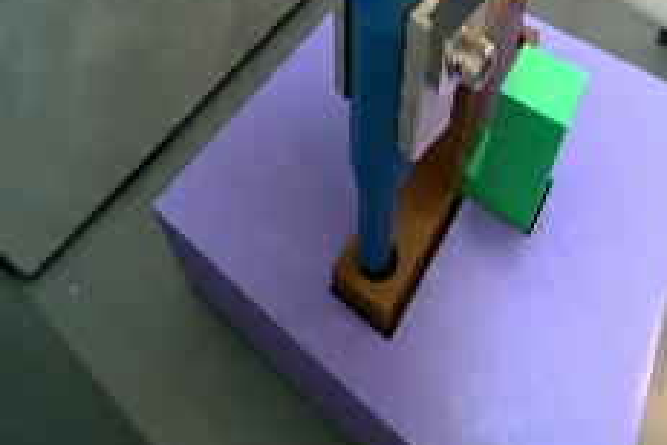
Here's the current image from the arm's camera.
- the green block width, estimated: 3cm
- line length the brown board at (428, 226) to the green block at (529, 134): 5cm
